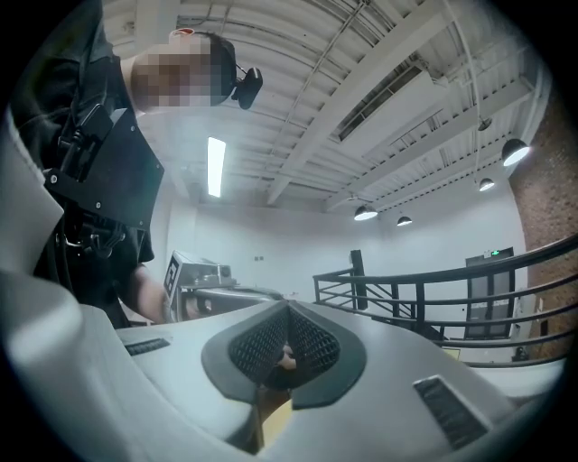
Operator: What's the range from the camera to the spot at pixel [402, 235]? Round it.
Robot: 5.90 m
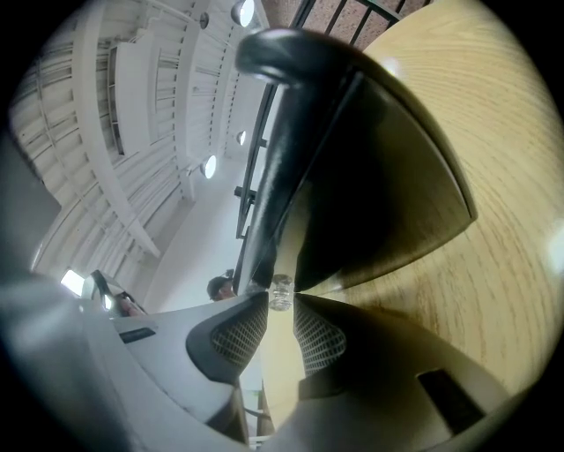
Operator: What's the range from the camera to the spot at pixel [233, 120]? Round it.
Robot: 5.83 m
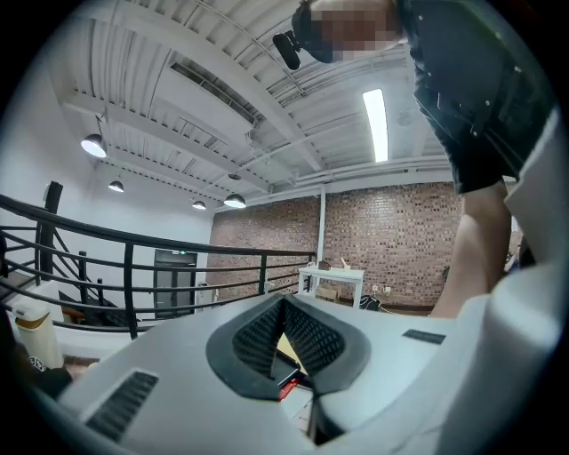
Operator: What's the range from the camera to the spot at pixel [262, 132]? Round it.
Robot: 3.10 m
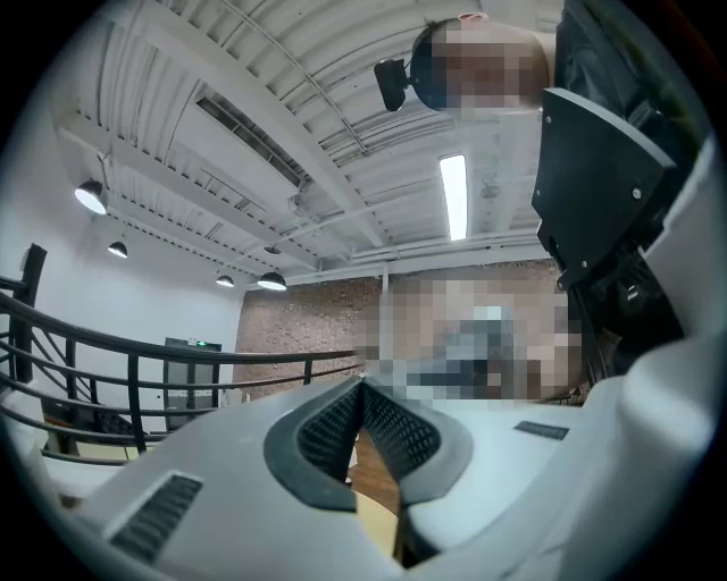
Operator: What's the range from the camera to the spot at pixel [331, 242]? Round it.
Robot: 4.36 m
